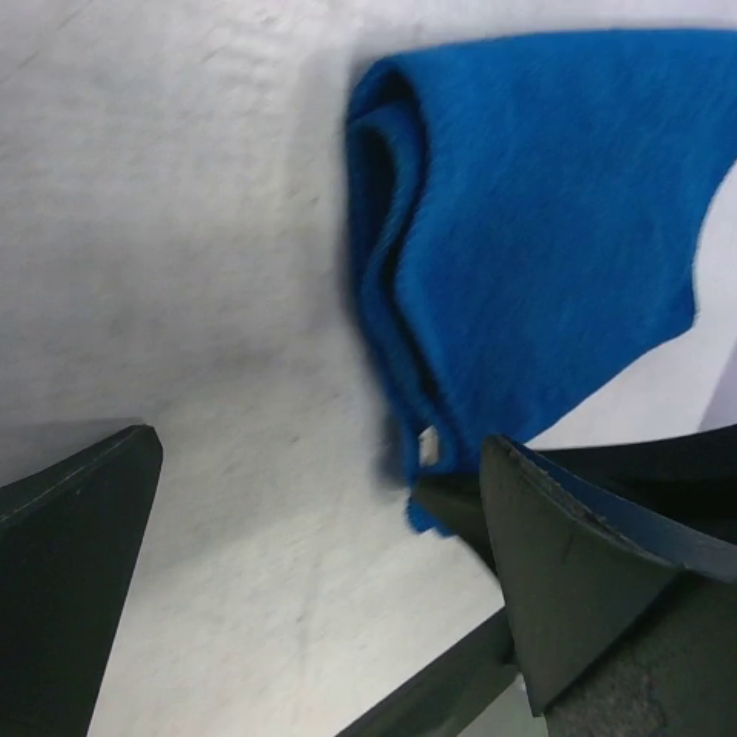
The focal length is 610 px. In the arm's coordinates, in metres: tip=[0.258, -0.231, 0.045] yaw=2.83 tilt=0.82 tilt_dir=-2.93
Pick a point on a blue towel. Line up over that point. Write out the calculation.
Blue towel: at (535, 175)
Where the gripper would land: (242, 395)
Gap right in the picture ≈ 0.106 m
Gap up in the picture ≈ 0.049 m
Picture right, in the arm's axes = (cos(yaw), sin(yaw)) = (cos(2.83), sin(2.83)) = (-0.952, 0.307)
Picture up, in the arm's axes = (-sin(yaw), cos(yaw)) = (-0.307, -0.952)
Move = gap right * picture right + gap up * picture up = 0.106 * (-0.952, 0.307) + 0.049 * (-0.307, -0.952) = (-0.116, -0.014) m
New position = tip + move = (0.258, -0.231) + (-0.116, -0.014) = (0.142, -0.245) m
Length of the move = sqrt((-0.116)^2 + (-0.014)^2) = 0.117 m
Already lined up (within 0.02 m)? 0.117 >= 0.02, so no
